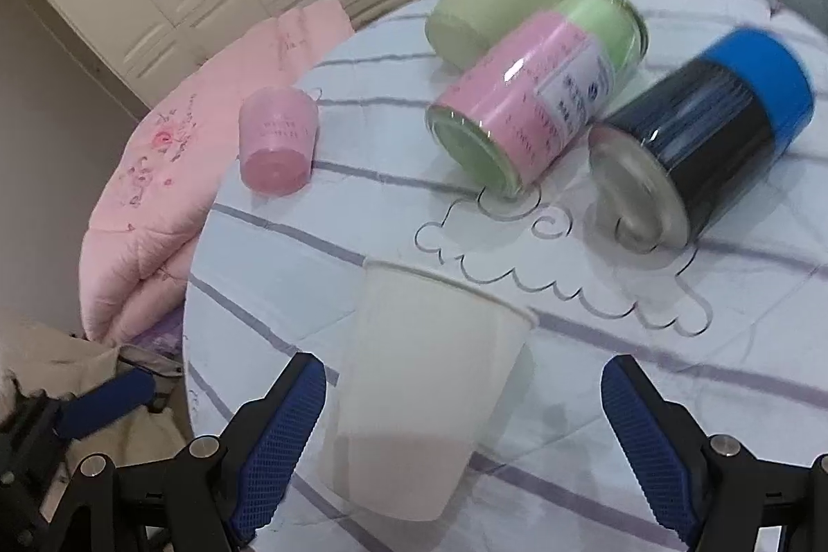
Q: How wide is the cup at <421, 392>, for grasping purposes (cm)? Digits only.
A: 5.6
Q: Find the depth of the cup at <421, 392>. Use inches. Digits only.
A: 5.2
